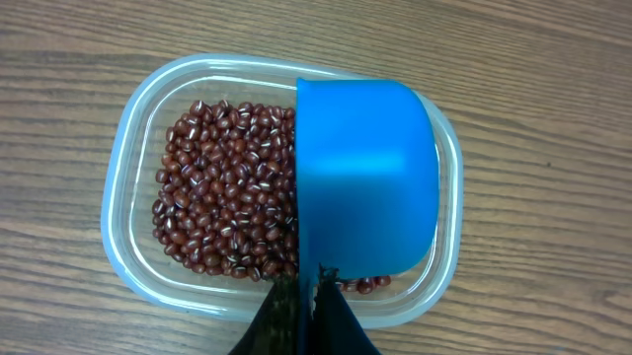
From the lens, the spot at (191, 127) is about 16.2 centimeters away.
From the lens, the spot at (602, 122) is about 25.5 centimeters away.
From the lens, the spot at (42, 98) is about 20.0 centimeters away.
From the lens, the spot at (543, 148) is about 24.5 centimeters away.
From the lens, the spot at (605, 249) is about 24.1 centimeters away.
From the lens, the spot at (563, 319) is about 23.0 centimeters away.
